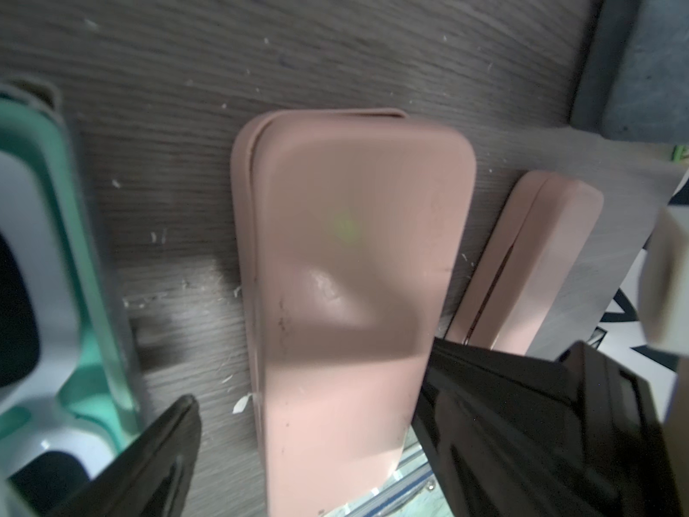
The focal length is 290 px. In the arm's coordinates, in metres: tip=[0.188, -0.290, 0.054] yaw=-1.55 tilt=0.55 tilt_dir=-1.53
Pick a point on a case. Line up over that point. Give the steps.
Case: pixel (349, 286)
Spot straight below the gripper: (311, 414)
Gap right in the image ≈ 0.011 m
Gap up in the image ≈ 0.045 m
Image right, in the arm's axes = (cos(yaw), sin(yaw)) = (cos(-1.55), sin(-1.55)) = (0.021, -1.000)
Image up, in the arm's axes = (-sin(yaw), cos(yaw)) = (1.000, 0.021)
Move = gap right × image right + gap up × image up = 0.011 × (0.021, -1.000) + 0.045 × (1.000, 0.021) = (0.045, -0.010) m
New position = tip + move = (0.188, -0.290) + (0.045, -0.010) = (0.233, -0.300) m
Length of the move = √(0.045² + (-0.010)²) = 0.046 m
Lined up to begin with (within 0.02 m)? 0.046 ≥ 0.02, so no
